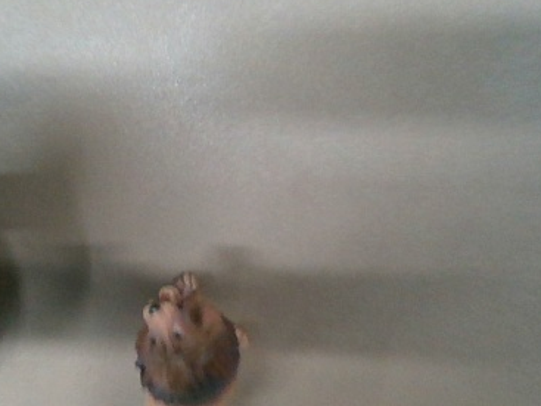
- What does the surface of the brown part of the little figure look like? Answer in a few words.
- Rough, streaky and spiky
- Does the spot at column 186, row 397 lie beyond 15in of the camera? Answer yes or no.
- no
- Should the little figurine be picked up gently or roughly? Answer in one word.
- Gently
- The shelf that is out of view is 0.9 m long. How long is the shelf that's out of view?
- The shelf is 0.9 m long.
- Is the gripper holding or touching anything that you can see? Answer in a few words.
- Nothing that can be seen
